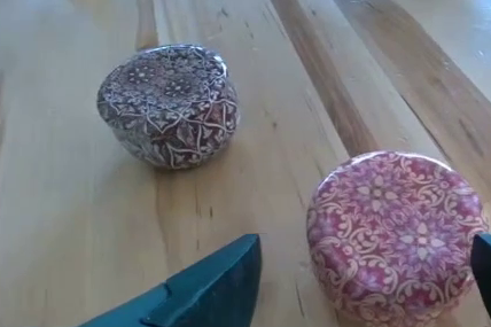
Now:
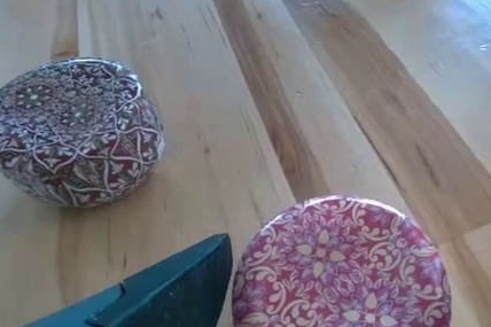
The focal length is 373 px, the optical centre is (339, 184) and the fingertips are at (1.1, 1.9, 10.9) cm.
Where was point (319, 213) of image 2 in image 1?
[373, 163]
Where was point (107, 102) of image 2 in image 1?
[201, 78]
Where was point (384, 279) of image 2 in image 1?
[431, 212]
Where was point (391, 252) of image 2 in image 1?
[436, 192]
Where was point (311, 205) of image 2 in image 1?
[366, 159]
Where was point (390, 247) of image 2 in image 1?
[435, 188]
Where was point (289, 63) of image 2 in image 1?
[342, 52]
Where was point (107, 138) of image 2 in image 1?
[203, 106]
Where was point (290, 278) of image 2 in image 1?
[354, 211]
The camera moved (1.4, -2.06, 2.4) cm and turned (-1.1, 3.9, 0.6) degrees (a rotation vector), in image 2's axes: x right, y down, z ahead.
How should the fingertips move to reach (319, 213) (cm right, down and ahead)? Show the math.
Match in image 1: (373, 163)
Lens distortion: small
Without the rotation = (373, 163) rotated by (1.1, -3.9, -0.6) degrees = (347, 156)
Parallax in y = 156 − 213 = -57 px
Pixels from centre = 156 − 184 = -28 px
Depth = (focal length × move down − pixels from centre × move ahead) ÷ parallax = (373 × (-2.06) − (-28) × 2.4) ÷ (-57) = (-768.38 − (-67.2)) ÷ (-57) = -701.18 ÷ (-57) = 12.3 cm
Right of the camera = (x − centre x) × depth ÷ focal length = (319 − 339) × 12.3 ÷ 373 = -0.7 cm
Down from the camera = (y − centre y) × depth ÷ focal length = (213 − 184) × 12.3 ÷ 373 = 1.0 cm
Offset = (right, down, depth) − fingertips = (-0.7, 1.0, 12.3) − (1.1, 1.9, 10.9) = (-1.8, -0.9, 1.4) cm
Between the fingers? no
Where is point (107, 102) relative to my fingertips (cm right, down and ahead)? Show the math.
Match in image 1: (201, 78)
Lens distortion: small
Without the rotation = (201, 78) rotated by (1.1, -3.9, -0.6) degrees = (169, 69)
Parallax in x = 169 − 107 = 62 px
Pixels from centre = 169 − 339 = -170 px
Depth = (focal length × move right − pixels from centre × move ahead) ÷ parallax = (373 × 1.4 − (-170) × 2.4) ÷ 62 = (522.2 − (-408)) ÷ 62 = 930.2 ÷ 62 = 15.0 cm
Right of the camera ≈ -9.5 cm
Down from the camera ≈ -3.3 cm
Offset = (right, down, depth) − fingertips = (-9.5, -3.3, 15.0) − (1.1, 1.9, 10.9) = (-10.6, -5.2, 4.1) cm
Between the fingers? no
